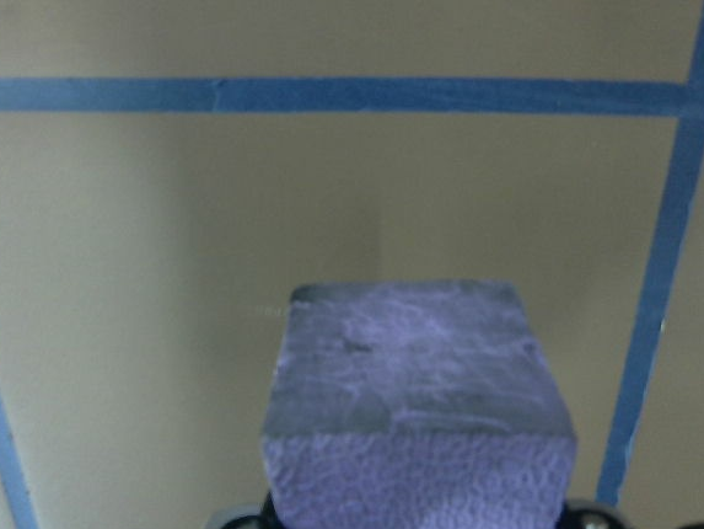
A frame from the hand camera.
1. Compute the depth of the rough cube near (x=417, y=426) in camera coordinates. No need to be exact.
10 cm
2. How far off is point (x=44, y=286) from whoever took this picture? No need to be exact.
20 cm
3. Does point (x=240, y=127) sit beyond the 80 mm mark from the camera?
Yes
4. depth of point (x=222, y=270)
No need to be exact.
19 cm
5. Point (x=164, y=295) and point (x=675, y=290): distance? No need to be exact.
17 cm
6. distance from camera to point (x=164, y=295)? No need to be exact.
20 cm
